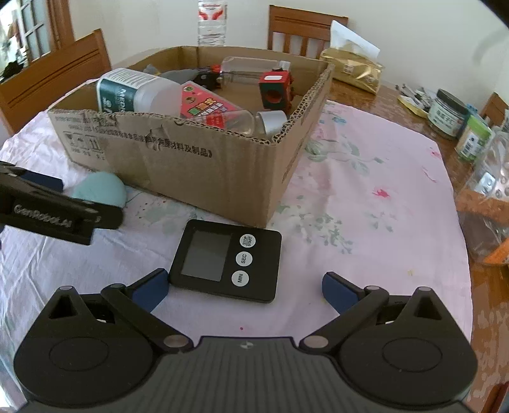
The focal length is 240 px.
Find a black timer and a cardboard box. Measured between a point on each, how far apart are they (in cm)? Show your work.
Black timer: pixel (234, 261), depth ~ 15.1 cm
Cardboard box: pixel (235, 177), depth ~ 13.6 cm
Offset across the image ~ 5.2 cm
Depth offset = 15.1 - 13.6 = 1.5 cm
Straight-line distance = sqrt(offset across the image**2 + depth offset**2) = sqrt(5.2**2 + 1.5**2) = 5.4 cm
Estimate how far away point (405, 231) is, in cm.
17.6
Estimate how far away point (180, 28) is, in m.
1.030
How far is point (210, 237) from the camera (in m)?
0.161
